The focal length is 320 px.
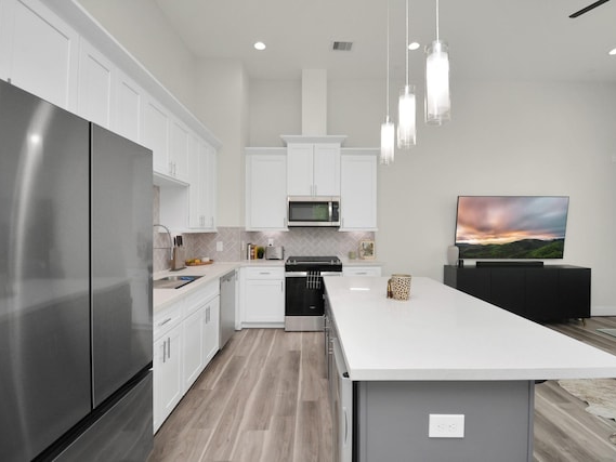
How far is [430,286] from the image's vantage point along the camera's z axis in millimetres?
2597

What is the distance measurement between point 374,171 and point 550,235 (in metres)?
3.02

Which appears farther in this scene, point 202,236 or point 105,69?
point 202,236

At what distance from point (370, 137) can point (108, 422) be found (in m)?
4.76

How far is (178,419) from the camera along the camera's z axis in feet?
7.74

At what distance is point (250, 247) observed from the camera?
4827mm

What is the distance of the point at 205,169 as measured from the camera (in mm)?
4060

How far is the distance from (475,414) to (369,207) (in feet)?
12.4

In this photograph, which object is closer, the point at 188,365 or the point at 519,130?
the point at 188,365

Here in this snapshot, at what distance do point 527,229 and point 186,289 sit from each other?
5.08 meters

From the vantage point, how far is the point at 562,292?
461 cm

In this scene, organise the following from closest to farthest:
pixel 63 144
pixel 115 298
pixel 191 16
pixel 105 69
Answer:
pixel 63 144
pixel 115 298
pixel 105 69
pixel 191 16

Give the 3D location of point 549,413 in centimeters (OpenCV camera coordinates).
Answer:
(180, 136, 236)

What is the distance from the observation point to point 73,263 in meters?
1.09

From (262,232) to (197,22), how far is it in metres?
2.80

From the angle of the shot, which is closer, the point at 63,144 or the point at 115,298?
the point at 63,144

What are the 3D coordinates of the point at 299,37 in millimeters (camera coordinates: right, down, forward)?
(-101, -2389, 4010)

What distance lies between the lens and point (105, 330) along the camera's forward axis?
4.15ft

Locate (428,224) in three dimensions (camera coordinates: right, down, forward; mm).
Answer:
(1920, -103, 5111)

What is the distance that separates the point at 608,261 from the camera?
16.5 feet

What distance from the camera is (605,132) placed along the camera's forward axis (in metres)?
5.06

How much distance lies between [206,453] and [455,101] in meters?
5.52

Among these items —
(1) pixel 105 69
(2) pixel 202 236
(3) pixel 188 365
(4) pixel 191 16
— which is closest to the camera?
(1) pixel 105 69
